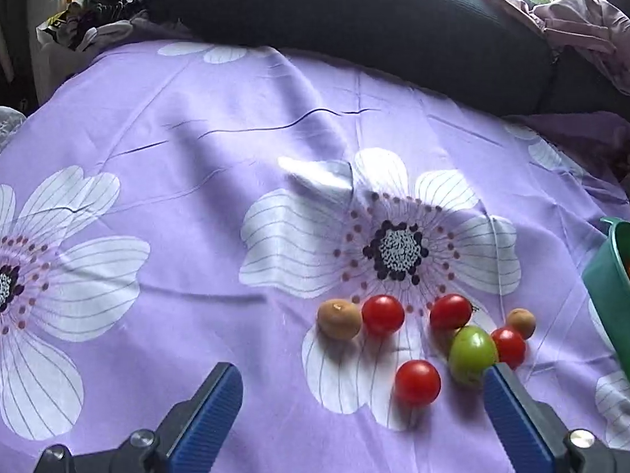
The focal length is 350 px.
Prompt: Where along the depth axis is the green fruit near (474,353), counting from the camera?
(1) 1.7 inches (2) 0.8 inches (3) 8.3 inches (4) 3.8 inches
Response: 3

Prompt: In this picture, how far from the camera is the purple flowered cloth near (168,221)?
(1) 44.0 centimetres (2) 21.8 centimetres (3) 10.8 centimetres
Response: 2

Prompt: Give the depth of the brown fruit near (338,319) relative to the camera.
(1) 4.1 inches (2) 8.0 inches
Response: 2

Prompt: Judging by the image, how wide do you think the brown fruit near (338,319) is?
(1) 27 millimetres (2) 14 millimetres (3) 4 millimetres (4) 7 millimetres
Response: 1

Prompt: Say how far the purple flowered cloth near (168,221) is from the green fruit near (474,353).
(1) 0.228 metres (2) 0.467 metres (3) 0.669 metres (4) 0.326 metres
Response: 1

